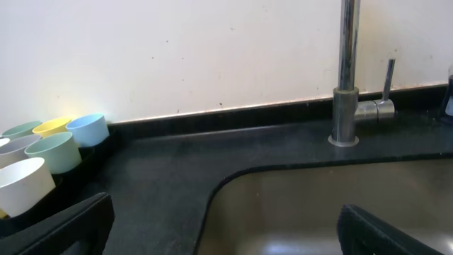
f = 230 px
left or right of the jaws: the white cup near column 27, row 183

Left.

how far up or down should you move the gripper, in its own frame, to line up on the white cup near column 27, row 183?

5.7 inches down.

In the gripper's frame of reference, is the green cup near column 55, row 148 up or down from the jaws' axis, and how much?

5.5 inches down.

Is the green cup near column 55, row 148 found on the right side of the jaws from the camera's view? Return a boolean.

False

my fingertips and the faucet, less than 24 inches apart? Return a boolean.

True

